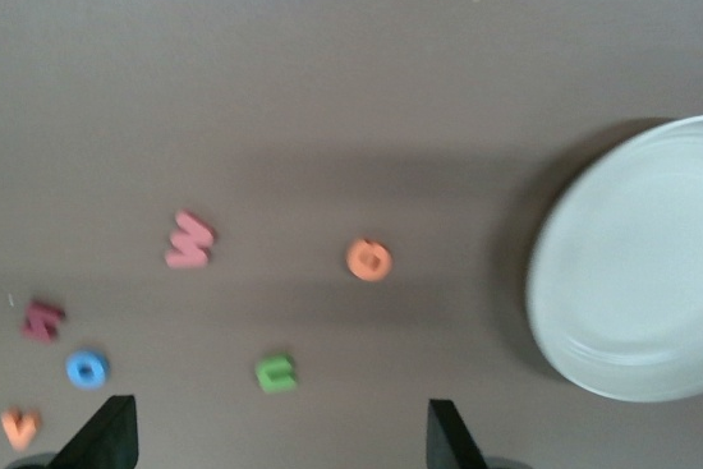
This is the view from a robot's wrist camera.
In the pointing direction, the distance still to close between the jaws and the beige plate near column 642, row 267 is 16.9 cm.
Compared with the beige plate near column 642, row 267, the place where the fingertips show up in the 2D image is lower.
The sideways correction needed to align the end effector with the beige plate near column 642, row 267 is 23.2 cm right.
